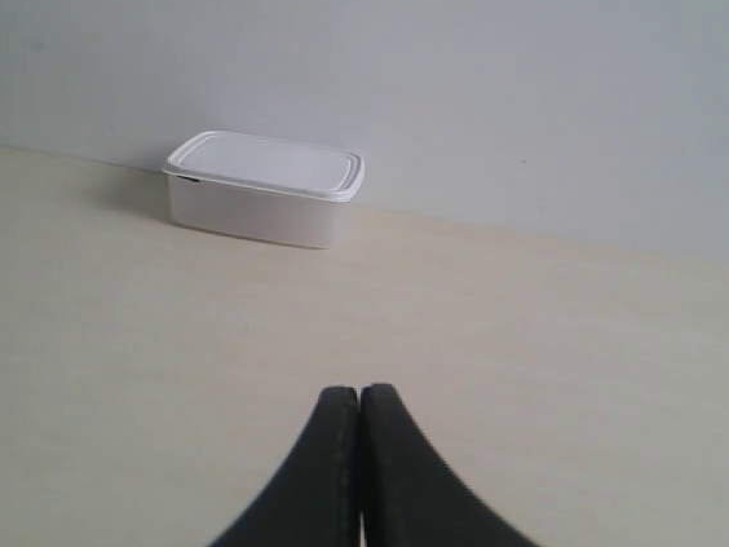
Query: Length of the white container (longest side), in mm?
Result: Approximately 176 mm.
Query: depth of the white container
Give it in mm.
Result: Approximately 597 mm.
